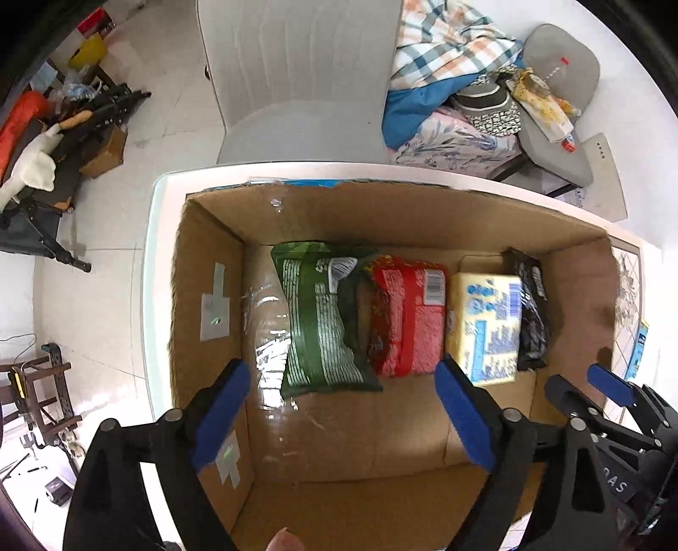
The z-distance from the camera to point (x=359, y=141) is 20.5 inches.
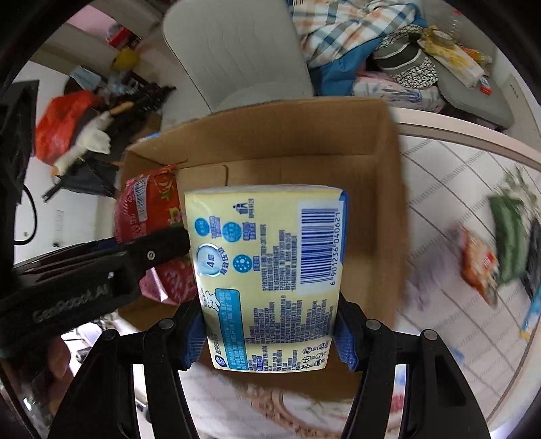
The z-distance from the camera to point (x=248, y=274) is 3.2 inches.
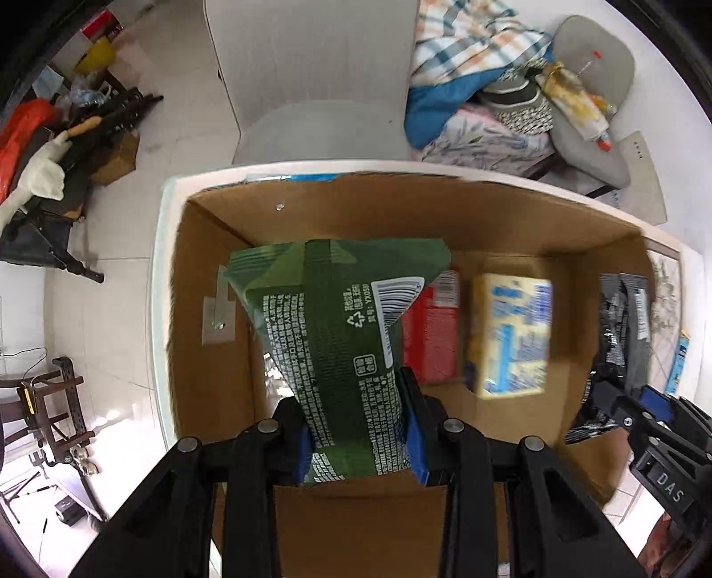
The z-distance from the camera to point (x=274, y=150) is 19.6 inches.
